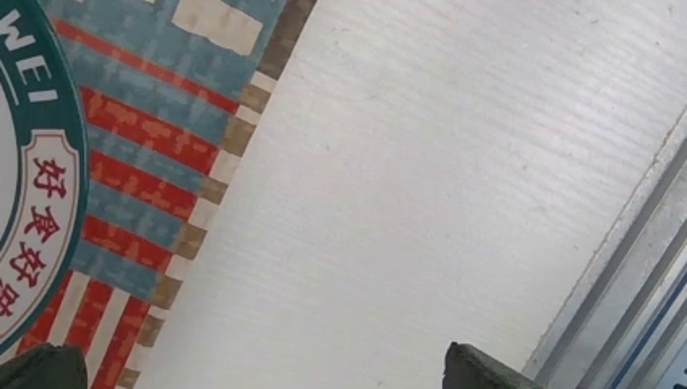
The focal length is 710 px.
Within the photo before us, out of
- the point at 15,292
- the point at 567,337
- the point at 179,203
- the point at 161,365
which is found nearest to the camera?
the point at 15,292

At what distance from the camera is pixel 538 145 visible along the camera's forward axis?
0.338 meters

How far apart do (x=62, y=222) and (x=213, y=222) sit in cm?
6.5

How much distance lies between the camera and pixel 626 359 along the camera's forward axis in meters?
0.404

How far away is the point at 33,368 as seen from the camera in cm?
11.5

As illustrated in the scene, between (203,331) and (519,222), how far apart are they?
0.519 feet

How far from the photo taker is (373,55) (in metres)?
0.297

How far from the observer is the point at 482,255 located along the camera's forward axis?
34.5cm

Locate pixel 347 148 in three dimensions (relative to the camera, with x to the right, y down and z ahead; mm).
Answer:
(1, -19, 305)

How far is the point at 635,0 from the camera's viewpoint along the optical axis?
331mm

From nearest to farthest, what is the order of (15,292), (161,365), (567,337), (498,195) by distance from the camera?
(15,292), (161,365), (498,195), (567,337)

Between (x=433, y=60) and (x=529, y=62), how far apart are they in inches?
1.79

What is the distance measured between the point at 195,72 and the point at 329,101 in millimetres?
57

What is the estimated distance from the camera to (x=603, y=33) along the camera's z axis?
331 mm

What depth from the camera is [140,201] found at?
0.276 metres

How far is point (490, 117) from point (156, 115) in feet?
0.480

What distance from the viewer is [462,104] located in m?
0.318

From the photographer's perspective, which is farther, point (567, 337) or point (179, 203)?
point (567, 337)

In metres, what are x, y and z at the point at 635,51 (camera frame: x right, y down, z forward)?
(0.130, -0.063, 0.340)

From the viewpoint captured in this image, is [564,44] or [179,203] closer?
[179,203]

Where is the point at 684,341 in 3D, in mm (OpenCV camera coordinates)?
(192, 84, 414)

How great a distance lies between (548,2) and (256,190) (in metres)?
0.146

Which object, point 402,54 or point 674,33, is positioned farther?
point 674,33
